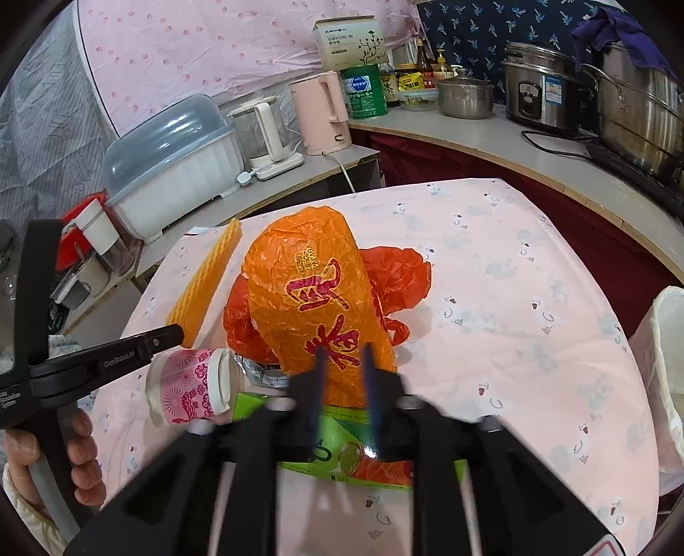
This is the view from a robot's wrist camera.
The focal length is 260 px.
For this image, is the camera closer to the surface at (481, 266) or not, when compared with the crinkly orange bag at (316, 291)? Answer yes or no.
no

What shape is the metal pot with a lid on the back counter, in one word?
Cylindrical

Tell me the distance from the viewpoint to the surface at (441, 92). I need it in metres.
0.574 m

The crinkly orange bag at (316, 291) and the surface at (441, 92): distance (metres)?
0.777 m

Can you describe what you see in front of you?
A table with a pale patterned cloth holds a cluster of bags, packages and paper cups, with kitchen appliances and pots on the counters behind it and a hand-held gripper in the foreground.

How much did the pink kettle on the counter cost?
I can't tell its price from the picture.

